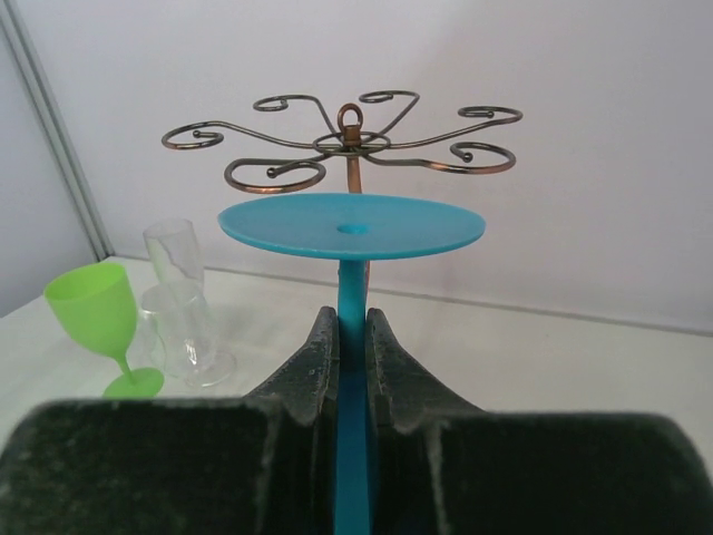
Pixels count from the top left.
Input: Which object lies further away from the lens, the surface at [604, 360] or the surface at [455, 294]?
Output: the surface at [455, 294]
Input: Range to the surface at [464, 55]?
Output: roughly 21.5 in
Input: I need the actual distance from the surface at [464, 55] to the surface at [455, 294], not the on-screen one.
Output: roughly 14.3 in
Input: Which object lies further away from the lens, the surface at [66, 140] or the surface at [517, 149]?
Output: the surface at [66, 140]
Input: What depth would a depth sensor at the camera report for the surface at [196, 353]?
Output: roughly 17.8 in
Input: Please estimate how far the surface at [593, 275] lies from the surface at [196, 353].
Output: roughly 21.4 in
Input: the surface at [593, 275] further than 40 in from cam
(Y/N)
Output: N
